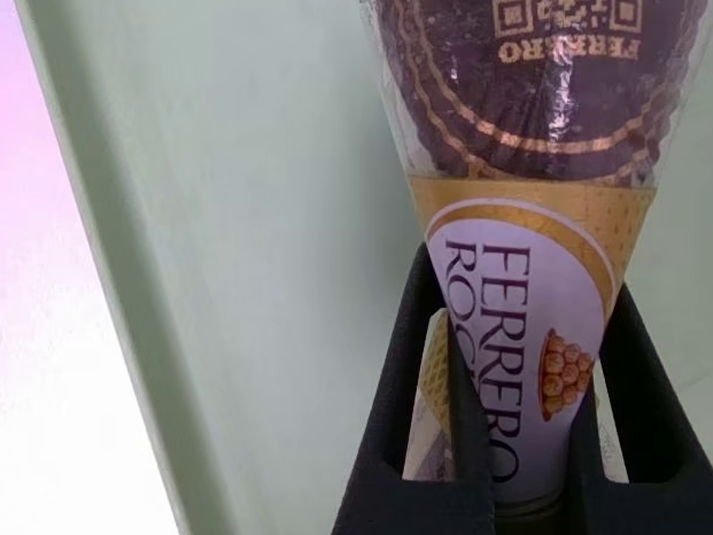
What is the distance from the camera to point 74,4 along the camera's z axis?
0.179 metres

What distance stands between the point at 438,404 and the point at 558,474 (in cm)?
1.5

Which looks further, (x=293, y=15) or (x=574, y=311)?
(x=293, y=15)

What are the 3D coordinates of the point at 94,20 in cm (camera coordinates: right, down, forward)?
(-5.9, -5.7, 17.9)

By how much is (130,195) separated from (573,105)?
13.4 centimetres

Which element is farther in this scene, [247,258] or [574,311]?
[247,258]

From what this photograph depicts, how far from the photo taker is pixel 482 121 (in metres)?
0.072

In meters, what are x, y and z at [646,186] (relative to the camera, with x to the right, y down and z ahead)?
(0.030, -0.008, 0.075)

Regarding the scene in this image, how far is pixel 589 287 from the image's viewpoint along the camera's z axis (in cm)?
7.2

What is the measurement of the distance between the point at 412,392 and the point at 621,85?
0.040 metres

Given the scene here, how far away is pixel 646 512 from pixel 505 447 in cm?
1.6

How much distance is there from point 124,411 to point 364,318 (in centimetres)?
6.3

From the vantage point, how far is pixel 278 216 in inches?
7.03

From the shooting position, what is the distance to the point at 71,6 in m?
0.179

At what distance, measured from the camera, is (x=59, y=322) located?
0.187 metres

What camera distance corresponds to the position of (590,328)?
0.073 metres

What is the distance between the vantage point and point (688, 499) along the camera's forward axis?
0.221 ft

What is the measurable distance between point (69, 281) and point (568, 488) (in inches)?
5.67

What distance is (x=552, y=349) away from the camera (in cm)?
7.4

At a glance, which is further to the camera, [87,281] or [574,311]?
[87,281]

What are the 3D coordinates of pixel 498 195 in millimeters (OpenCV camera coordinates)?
(14, -7, 72)
